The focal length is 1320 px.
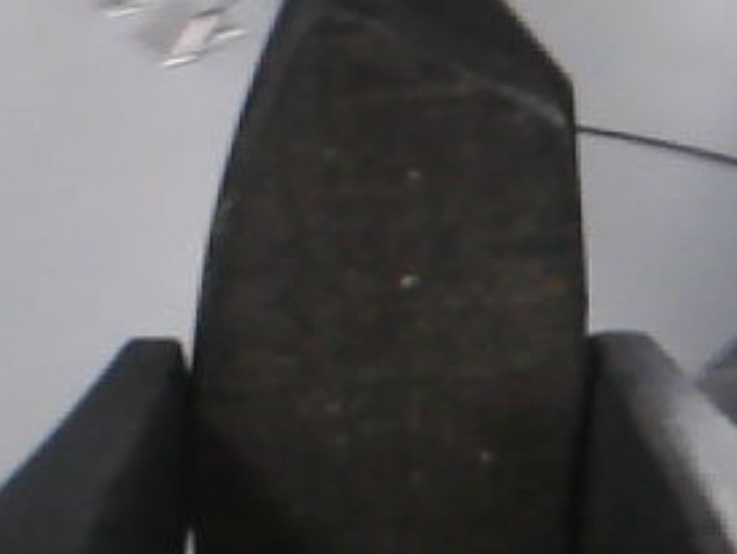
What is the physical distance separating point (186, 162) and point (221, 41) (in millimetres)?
267

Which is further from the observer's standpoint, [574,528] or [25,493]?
[574,528]

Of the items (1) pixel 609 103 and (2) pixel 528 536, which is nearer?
(2) pixel 528 536

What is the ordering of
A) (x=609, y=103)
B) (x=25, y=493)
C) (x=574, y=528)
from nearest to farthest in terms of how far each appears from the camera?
(x=25, y=493) < (x=574, y=528) < (x=609, y=103)

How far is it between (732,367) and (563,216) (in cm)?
124.6

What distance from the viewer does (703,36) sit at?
74.55 inches

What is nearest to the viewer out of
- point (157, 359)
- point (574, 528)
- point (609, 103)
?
point (157, 359)

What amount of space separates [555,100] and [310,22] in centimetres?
2.5

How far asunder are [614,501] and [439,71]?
4.2 cm

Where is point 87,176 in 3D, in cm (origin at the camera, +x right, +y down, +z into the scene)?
(-35.6, -12.8, 167.7)

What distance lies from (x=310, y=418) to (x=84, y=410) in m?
0.027

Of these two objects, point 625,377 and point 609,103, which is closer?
point 625,377

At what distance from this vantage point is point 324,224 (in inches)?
4.84

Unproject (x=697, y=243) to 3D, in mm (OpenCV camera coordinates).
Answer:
(399, -41, 1604)

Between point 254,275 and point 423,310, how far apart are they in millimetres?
16

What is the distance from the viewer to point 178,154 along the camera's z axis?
1.702 metres

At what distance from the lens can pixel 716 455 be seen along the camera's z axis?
101 millimetres

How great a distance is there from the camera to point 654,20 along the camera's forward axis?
192.2 centimetres

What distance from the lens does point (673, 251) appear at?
1598mm

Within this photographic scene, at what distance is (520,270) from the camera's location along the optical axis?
0.123 m

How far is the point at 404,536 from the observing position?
0.128 meters

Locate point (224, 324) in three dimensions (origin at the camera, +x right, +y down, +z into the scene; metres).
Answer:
(-0.013, 0.004, 0.123)

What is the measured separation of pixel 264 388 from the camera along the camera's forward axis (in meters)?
0.124
